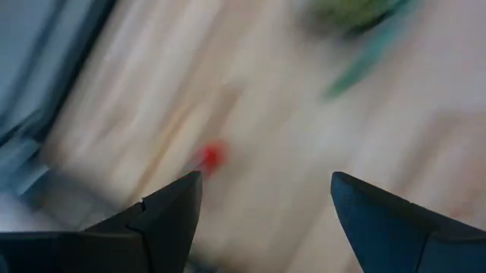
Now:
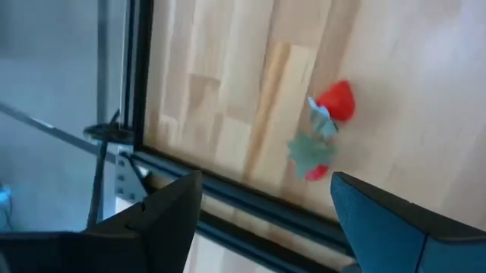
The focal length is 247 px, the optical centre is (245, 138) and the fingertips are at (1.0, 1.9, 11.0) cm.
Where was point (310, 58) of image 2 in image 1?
[205, 117]
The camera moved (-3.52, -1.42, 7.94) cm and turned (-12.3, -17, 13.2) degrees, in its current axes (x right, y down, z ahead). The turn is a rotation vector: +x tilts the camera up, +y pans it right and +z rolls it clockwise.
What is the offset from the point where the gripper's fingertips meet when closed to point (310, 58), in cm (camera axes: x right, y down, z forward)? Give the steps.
In image 1: (205, 117)
Lens distortion: small
Without the rotation = (205, 117) rotated by (12.3, 17, -13.2) degrees = (268, 64)
Shift in x = 268 - 310 = -42 px
Pixels from centre = 268 - 245 = 23 px
Depth = (focal length * move right - pixels from centre * move ahead) / shift = (247 * (-3.52) - 23 * 7.94) / (-42) = (-869.44 - 182.62) / (-42) = -1052.06 / (-42) = 25.0 cm
Right of the camera = (x - centre x) * depth / focal length = (310 - 245) * 25.0 / 247 = 6.6 cm
Down from the camera = (y - centre y) * depth / focal length = (58 - 138) * 25.0 / 247 = -8.1 cm
Offset = (right, down, depth) - fingertips = (6.6, -8.1, 25.0) - (1.0, 1.9, 11.0) = (5.6, -10.0, 14.0) cm
Would closing now pinch that exact spot? no
